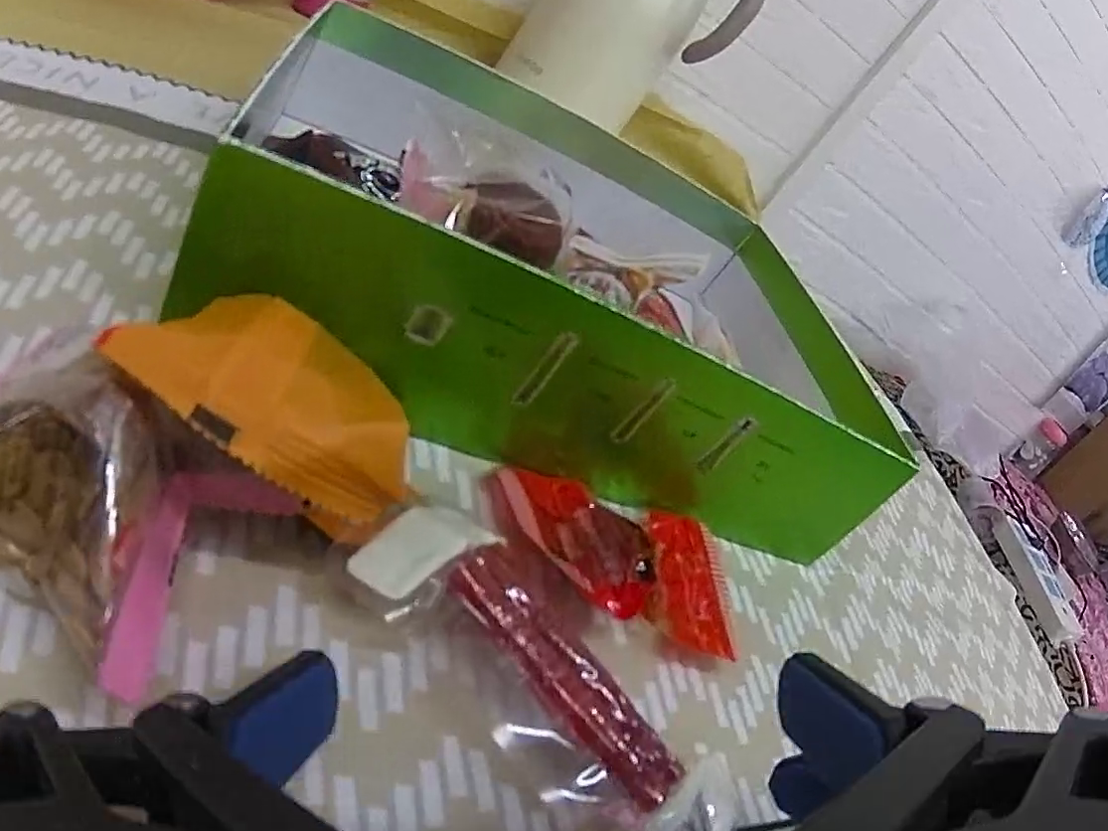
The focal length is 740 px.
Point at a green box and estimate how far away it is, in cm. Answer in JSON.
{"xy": [788, 450], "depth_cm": 25.6}
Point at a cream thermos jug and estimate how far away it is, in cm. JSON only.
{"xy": [623, 6], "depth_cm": 51.4}
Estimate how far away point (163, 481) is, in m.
0.130
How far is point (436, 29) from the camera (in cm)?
58.2
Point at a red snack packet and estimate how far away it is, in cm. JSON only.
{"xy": [584, 701], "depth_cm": 17.4}
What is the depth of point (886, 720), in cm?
10.3
